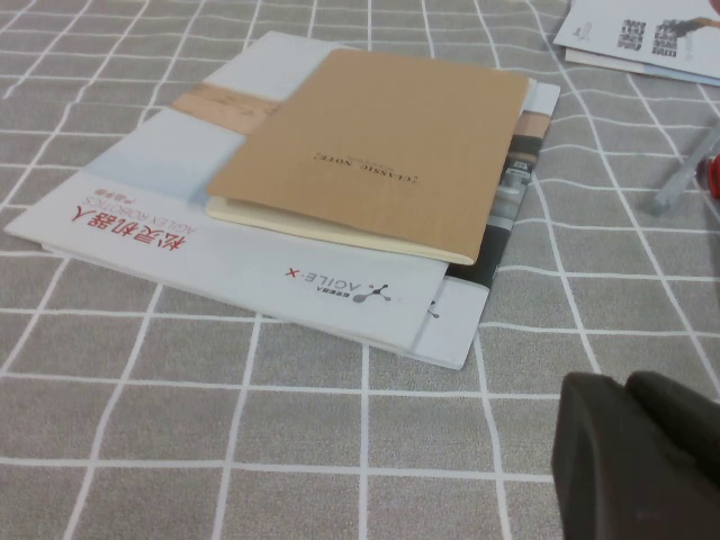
Prompt: For the tan notebook at column 371, row 152 and the spot at column 671, row 521, how much farther from the camera is the first? Use inches. Return JSON.
Response: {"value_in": 12.3}

Prompt: How far is the spot at column 671, row 521 to the tan notebook at column 371, row 152? Use inches. Return JSON.
Response: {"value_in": 12.9}

Prompt: Tell me how far into the scene the spot at column 89, row 473 sits, measured from the camera. Use inches. Return JSON.
Response: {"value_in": 9.6}

Prompt: Would you say the spot at column 548, row 429 or the spot at column 514, row 84 is farther from the camera? Return JSON.
Response: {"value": "spot at column 514, row 84"}

Prompt: What depth does the camera see the spot at column 185, row 42 at? Use inches. Return JSON.
Response: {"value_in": 21.0}

